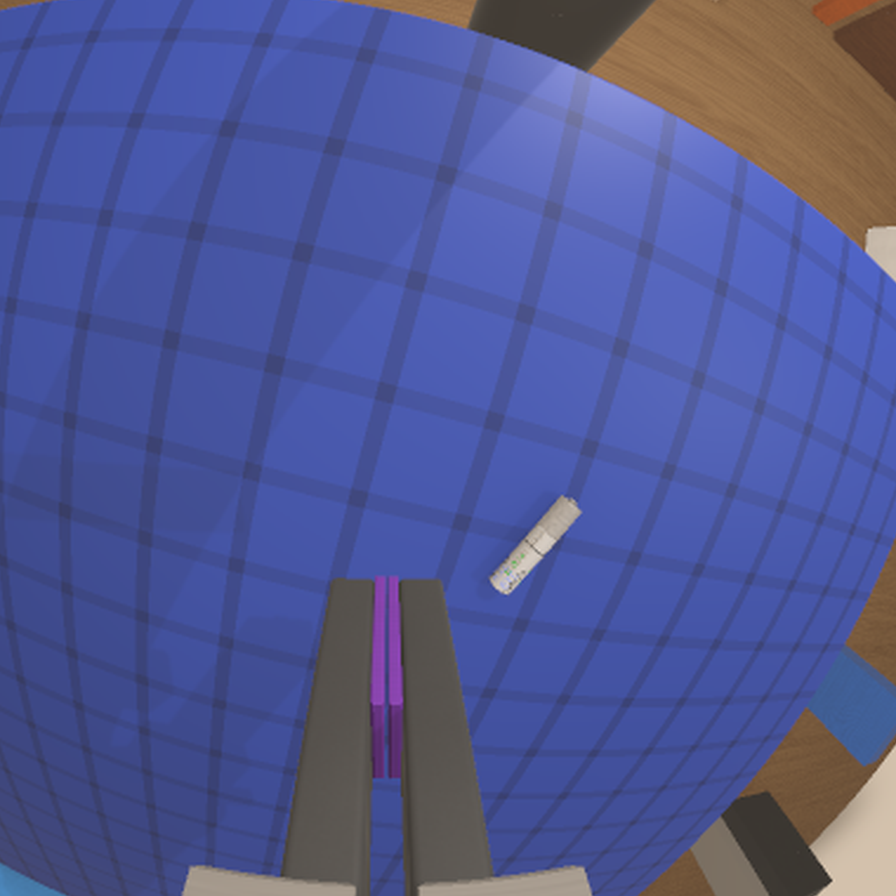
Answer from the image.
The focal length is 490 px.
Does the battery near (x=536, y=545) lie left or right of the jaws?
The battery near (x=536, y=545)? right.
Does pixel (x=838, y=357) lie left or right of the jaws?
Pixel (x=838, y=357)? right.
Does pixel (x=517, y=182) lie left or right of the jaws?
Pixel (x=517, y=182)? right.
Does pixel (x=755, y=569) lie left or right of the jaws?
Pixel (x=755, y=569)? right.
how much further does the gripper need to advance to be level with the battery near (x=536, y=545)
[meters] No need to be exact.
0.06 m more.
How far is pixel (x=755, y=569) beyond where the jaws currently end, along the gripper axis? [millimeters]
Approx. 70 mm.
